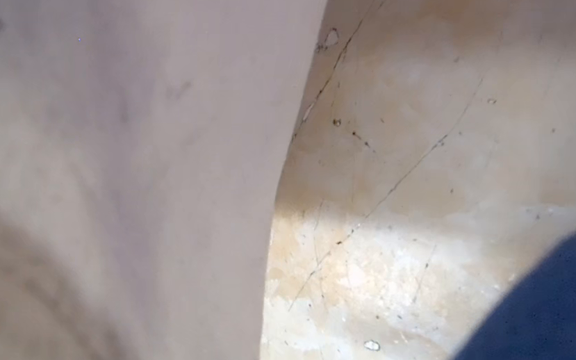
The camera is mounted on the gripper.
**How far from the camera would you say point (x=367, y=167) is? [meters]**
It's about 0.231 m away.

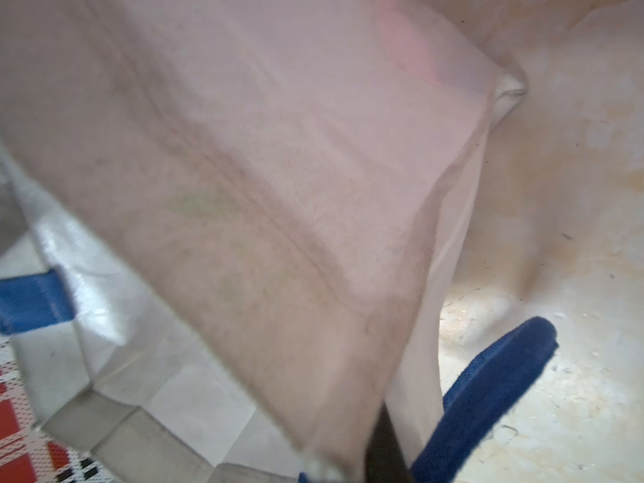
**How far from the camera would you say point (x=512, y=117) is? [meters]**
It's about 0.192 m away.

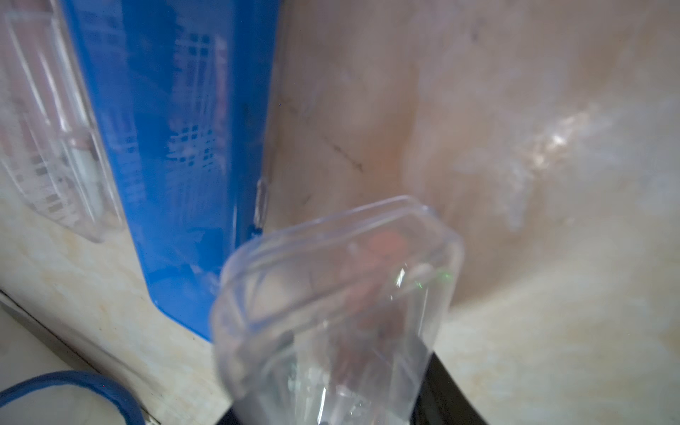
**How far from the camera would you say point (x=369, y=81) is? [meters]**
It's about 0.061 m away.

